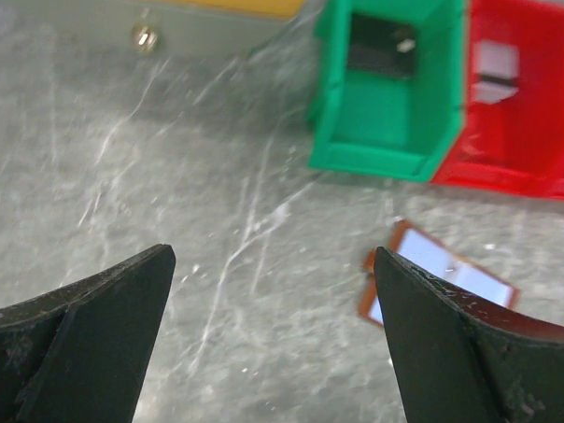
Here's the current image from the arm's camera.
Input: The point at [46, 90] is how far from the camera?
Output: The range from the camera to the point at [46, 90] is 32.2 centimetres.
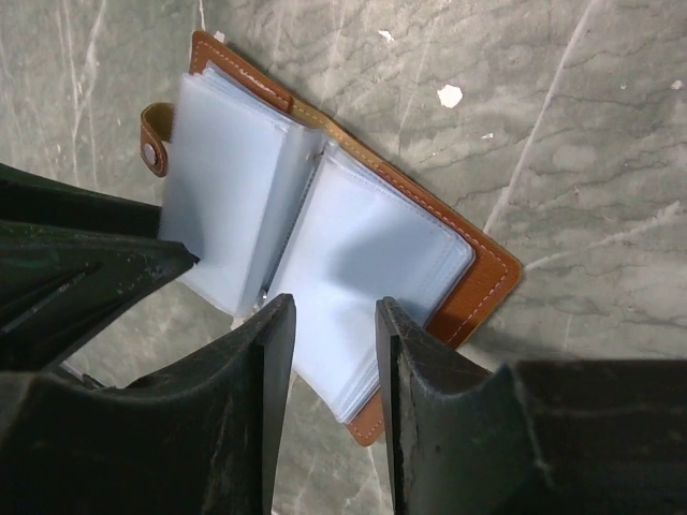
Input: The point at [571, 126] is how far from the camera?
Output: The range from the camera to the point at [571, 126] is 11.0 centimetres.
